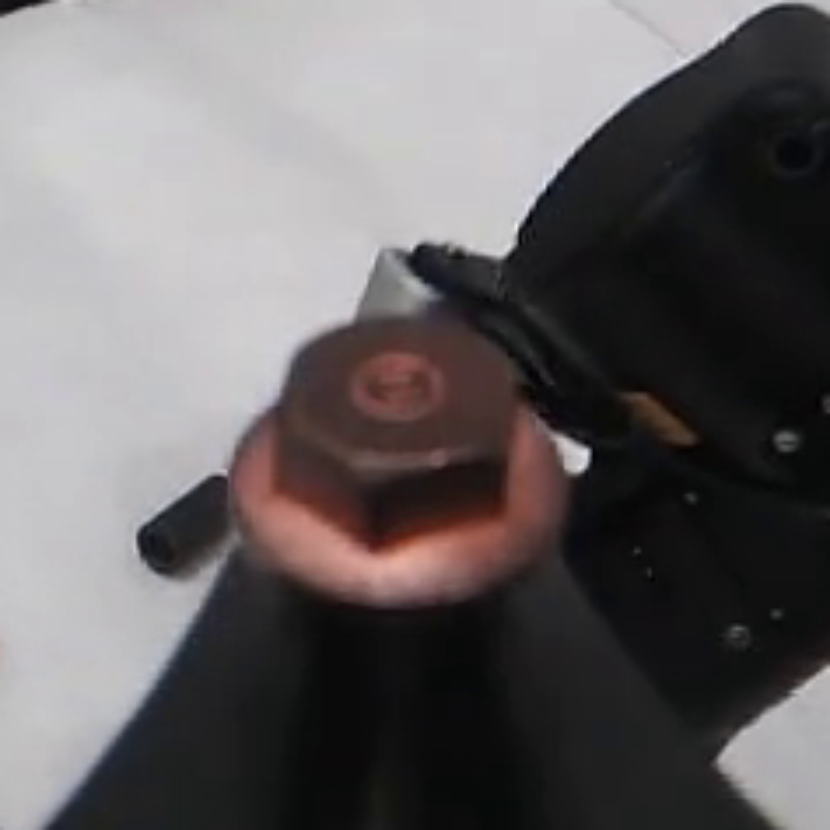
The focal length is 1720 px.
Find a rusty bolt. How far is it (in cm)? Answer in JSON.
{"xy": [393, 415], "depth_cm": 9.5}
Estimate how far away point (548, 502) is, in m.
0.099
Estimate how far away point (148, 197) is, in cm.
67.8
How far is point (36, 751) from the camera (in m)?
0.471
